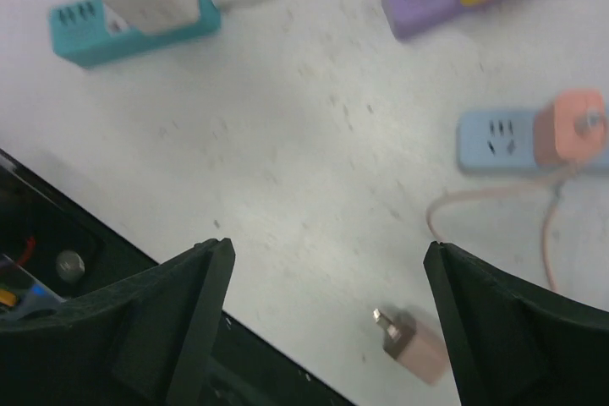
(1) Which way would a fan aimed from the purple power strip located at 411,21 at the teal power strip located at 95,38 push the air, left or right as seen by the camera?
Solution: Left
(2) If the plug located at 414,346 and the teal power strip located at 95,38 swapped places, would the plug end up farther right in the picture?
Solution: No
(3) Would the test x < width / 2 evaluate to true for the plug?
Solution: No
